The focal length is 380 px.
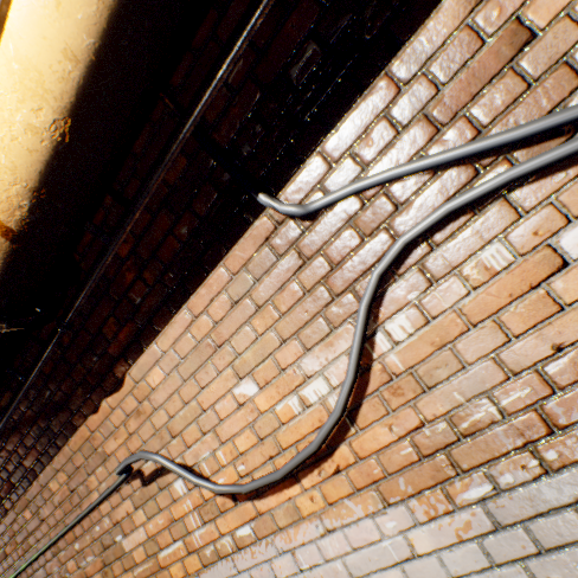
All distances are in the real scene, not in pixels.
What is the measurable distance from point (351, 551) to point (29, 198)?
5.54 ft

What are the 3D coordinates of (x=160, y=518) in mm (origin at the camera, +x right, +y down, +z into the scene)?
(-755, 1348, 2072)

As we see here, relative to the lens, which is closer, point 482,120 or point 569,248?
point 569,248

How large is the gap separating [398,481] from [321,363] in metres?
0.52

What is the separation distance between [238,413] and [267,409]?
0.17 m

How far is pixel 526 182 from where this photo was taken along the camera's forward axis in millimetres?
1170

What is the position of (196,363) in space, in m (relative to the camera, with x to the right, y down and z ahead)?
(-0.47, 0.38, 1.86)

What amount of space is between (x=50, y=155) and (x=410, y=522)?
5.43 ft

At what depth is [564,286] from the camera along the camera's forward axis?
1.11 m

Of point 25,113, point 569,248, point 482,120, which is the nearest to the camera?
point 25,113

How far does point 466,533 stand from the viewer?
120 centimetres

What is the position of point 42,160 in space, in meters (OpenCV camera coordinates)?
(-0.70, -0.35, 1.08)

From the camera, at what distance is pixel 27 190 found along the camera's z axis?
3.68ft

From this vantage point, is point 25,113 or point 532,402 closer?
point 25,113

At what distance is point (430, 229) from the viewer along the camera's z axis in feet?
4.15

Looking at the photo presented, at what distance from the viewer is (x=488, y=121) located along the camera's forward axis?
3.99 feet

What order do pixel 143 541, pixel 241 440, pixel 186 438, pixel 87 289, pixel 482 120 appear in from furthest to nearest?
pixel 143 541 → pixel 186 438 → pixel 241 440 → pixel 87 289 → pixel 482 120

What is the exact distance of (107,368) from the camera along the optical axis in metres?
2.14

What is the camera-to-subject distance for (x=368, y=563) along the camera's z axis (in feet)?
4.51

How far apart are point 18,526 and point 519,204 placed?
4238 mm

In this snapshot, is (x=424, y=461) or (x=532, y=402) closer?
(x=532, y=402)

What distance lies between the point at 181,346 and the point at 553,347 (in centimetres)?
153

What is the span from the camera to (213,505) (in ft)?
6.04
